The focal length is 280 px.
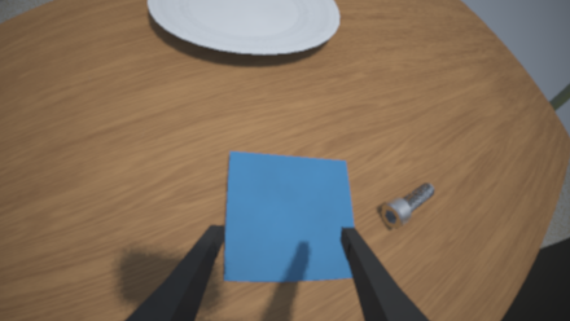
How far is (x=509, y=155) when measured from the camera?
0.333 metres

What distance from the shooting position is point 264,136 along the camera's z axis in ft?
0.794

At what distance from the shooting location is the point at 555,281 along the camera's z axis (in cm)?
44.0

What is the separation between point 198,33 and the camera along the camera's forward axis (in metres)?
0.268

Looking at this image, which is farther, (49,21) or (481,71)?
(481,71)

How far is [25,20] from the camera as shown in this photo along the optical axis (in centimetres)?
24.0

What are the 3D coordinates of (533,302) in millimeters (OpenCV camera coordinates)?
(662, 381, 452)

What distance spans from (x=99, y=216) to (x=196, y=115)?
0.397 feet

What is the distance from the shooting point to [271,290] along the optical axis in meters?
0.184

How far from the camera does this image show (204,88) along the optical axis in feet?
0.823

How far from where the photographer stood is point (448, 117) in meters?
0.325

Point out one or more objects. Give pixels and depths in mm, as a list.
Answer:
- tile (285, 219): 204 mm
- bolt (406, 206): 214 mm
- plate (244, 7): 322 mm

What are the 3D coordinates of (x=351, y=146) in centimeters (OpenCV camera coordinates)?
(6.4, -1.3, 26.0)

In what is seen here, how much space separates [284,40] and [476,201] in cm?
29.4

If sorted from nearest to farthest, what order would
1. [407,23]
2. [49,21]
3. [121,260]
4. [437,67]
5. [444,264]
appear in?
1. [121,260]
2. [444,264]
3. [49,21]
4. [437,67]
5. [407,23]

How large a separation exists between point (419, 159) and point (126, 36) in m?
0.359

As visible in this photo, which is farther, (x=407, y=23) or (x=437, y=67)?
(x=407, y=23)

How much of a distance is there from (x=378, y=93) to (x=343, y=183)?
138mm
